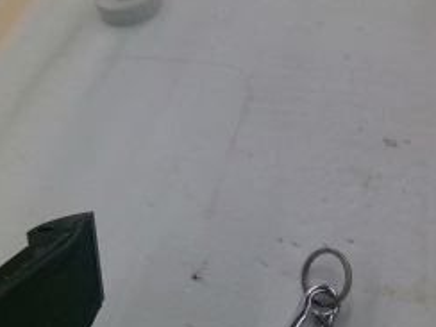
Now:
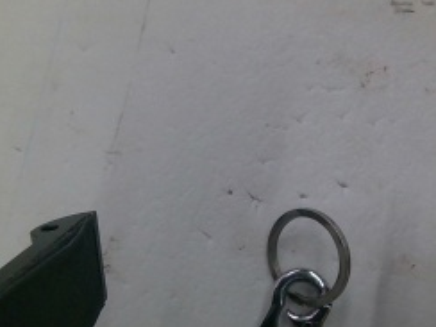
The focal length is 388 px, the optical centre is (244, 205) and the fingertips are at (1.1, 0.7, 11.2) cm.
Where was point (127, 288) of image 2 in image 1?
[212, 292]
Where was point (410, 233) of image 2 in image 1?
[390, 272]
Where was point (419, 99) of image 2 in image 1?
[399, 195]
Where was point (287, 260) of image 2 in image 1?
[314, 282]
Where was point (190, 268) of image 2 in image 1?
[252, 283]
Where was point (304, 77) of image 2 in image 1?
[329, 178]
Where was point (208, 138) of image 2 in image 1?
[268, 208]
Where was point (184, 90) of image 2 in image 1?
[256, 179]
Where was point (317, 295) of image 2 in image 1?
[331, 301]
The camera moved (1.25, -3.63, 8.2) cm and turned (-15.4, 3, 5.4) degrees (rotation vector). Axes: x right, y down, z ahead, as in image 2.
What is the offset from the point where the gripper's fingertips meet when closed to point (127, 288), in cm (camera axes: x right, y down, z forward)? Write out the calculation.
Same point in image 1: (212, 292)
Lens distortion: small
Without the rotation = (212, 292) rotated by (15.4, -3, -5.4) degrees = (196, 190)
Shift in y = 190 − 288 = -98 px
Pixels from centre = 190 − 205 = -15 px
Depth = (focal length × move down − pixels from centre × move ahead) / shift = (388 × (-3.63) − (-15) × 8.2) / (-98) = (-1408.44 − (-123)) / (-98) = -1285.44 / (-98) = 13.1 cm
Right of the camera = (x − centre x) × depth / focal length = (127 − 244) × 13.1 / 388 = -4.0 cm
Down from the camera = (y − centre y) × depth / focal length = (288 − 205) × 13.1 / 388 = 2.8 cm
From the fingertips = (right, down, depth) − fingertips = (-4.0, 2.8, 13.1) − (1.1, 0.7, 11.2) = (-5.1, 2.1, 1.9) cm
Is that point where the fingertips would close? no
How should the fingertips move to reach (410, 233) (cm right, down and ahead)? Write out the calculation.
Same point in image 1: (390, 272)
Lens distortion: small
Without the rotation = (390, 272) rotated by (15.4, -3, -5.4) degrees = (367, 154)
Shift in y = 154 − 233 = -79 px
Pixels from centre = 154 − 205 = -51 px
Depth = (focal length × move down − pixels from centre × move ahead) / shift = (388 × (-3.63) − (-51) × 8.2) / (-79) = (-1408.44 − (-418.2)) / (-79) = -990.24 / (-79) = 12.5 cm
Right of the camera = (x − centre x) × depth / focal length = (410 − 244) × 12.5 / 388 = 5.3 cm
Down from the camera = (y − centre y) × depth / focal length = (233 − 205) × 12.5 / 388 = 0.9 cm
From the fingertips = (right, down, depth) − fingertips = (5.3, 0.9, 12.5) − (1.1, 0.7, 11.2) = (4.2, 0.2, 1.3) cm
Is that point where the fingertips would close? maybe
